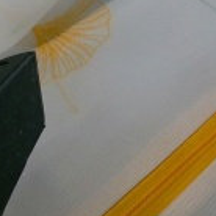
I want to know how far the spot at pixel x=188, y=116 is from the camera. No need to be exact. 14 centimetres
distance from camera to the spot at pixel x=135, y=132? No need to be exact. 13 centimetres
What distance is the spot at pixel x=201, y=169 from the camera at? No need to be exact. 13 centimetres
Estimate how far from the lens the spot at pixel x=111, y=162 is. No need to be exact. 13 centimetres
